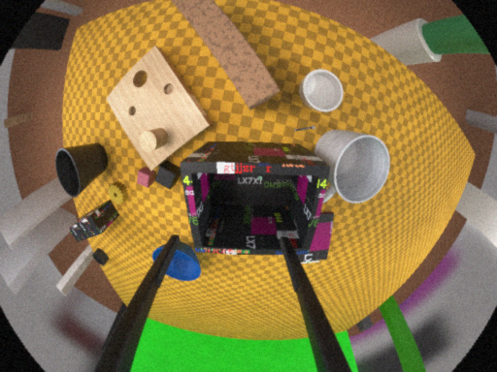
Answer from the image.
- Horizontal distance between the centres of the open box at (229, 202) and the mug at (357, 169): 0.121 m
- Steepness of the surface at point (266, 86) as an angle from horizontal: 0 degrees
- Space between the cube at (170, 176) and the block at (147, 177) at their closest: 0.012 m
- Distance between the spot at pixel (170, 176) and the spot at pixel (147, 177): 0.042 m
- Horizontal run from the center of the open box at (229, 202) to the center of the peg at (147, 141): 0.132 m
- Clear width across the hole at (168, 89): 0.014 m
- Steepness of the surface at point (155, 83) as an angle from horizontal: 0 degrees
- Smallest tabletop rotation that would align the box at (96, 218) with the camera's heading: 67 degrees
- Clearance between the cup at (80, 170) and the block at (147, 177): 0.078 m
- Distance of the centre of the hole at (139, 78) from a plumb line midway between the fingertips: 0.186 m
